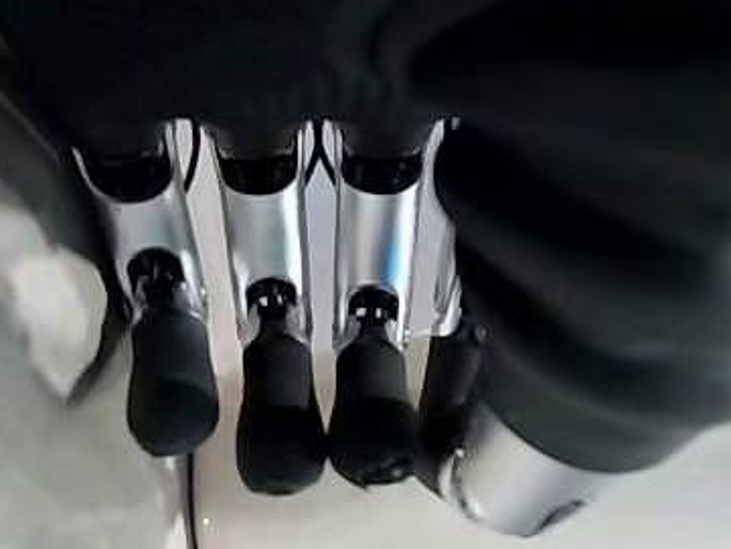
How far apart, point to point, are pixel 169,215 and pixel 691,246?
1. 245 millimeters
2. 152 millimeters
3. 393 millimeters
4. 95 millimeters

4.

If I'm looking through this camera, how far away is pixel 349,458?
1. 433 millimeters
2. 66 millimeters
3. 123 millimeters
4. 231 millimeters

3.

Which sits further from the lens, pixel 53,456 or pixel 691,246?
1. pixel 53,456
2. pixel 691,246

1.

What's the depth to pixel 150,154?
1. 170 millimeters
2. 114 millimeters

2.

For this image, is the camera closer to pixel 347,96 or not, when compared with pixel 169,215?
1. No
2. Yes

2.

